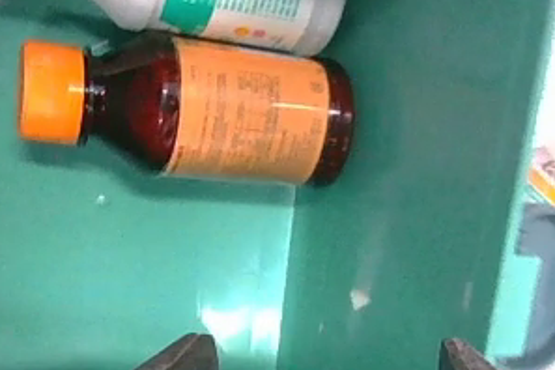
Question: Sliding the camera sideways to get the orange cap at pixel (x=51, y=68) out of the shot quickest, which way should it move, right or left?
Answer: right

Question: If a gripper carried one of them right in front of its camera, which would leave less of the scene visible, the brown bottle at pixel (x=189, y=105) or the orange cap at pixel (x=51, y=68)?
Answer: the brown bottle

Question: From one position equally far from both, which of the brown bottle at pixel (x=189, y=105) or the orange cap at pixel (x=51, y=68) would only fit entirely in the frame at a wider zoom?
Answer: the brown bottle

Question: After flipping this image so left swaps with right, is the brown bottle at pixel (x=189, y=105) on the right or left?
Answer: right

